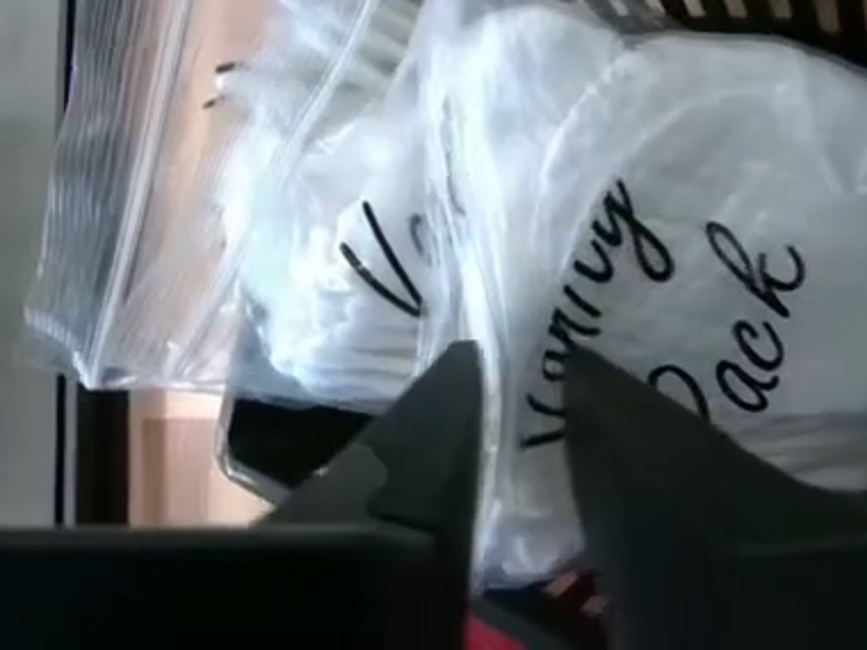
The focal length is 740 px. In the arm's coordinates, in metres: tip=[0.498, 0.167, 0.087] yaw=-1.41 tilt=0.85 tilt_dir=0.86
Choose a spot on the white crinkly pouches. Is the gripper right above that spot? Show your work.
White crinkly pouches: at (676, 263)
Going straight down, the gripper lands at: (521, 374)
Gap right in the picture ≈ 0.023 m
Gap up in the picture ≈ 0.015 m
Picture right, in the arm's axes = (cos(yaw), sin(yaw)) = (cos(-1.41), sin(-1.41)) = (0.160, -0.987)
Picture up, in the arm's axes = (-sin(yaw), cos(yaw)) = (0.987, 0.160)
Move = gap right × picture right + gap up × picture up = 0.023 × (0.160, -0.987) + 0.015 × (0.987, 0.160) = (0.018, -0.020) m
Goal = tip + move = (0.498, 0.167) + (0.018, -0.020) = (0.516, 0.147) m
Distance to move = √(0.018² + (-0.020)²) = 0.027 m
Lined up (within 0.02 m)? 0.027 ≥ 0.02, so no
